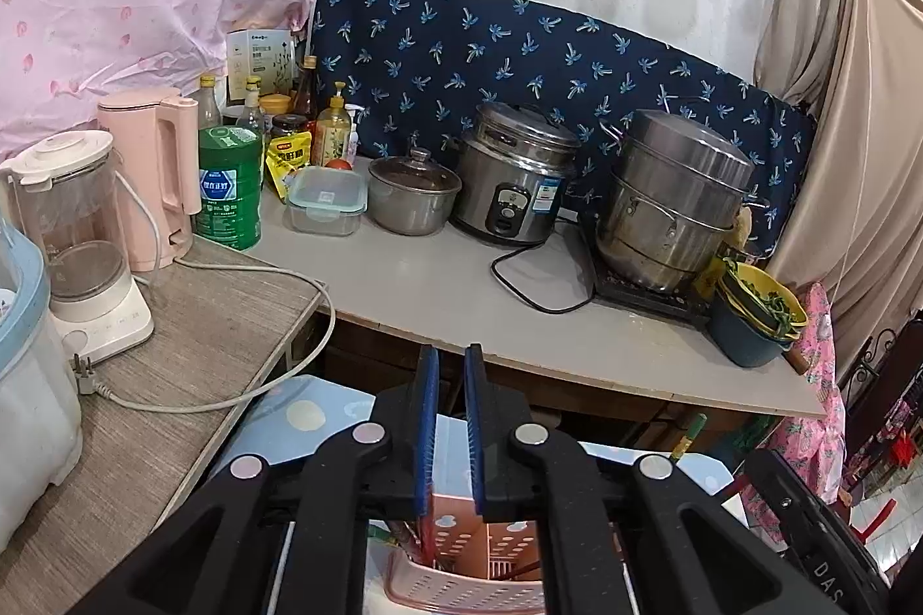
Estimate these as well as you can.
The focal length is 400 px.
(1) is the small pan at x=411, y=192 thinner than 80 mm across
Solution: No.
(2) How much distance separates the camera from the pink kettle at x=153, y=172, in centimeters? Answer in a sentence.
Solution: The pink kettle at x=153, y=172 lies at roughly 41.2 cm from the camera.
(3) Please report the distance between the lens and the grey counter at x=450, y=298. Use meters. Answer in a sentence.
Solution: The grey counter at x=450, y=298 is at a depth of 0.648 m.
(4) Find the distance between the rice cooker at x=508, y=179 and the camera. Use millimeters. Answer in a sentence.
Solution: The distance from the camera to the rice cooker at x=508, y=179 is 759 mm.
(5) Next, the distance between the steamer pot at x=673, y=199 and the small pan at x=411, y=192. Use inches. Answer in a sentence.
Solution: Going straight from the steamer pot at x=673, y=199 to the small pan at x=411, y=192 covers 19.0 in.
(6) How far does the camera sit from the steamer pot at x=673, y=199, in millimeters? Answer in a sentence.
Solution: Measured from the camera, the steamer pot at x=673, y=199 is 638 mm away.
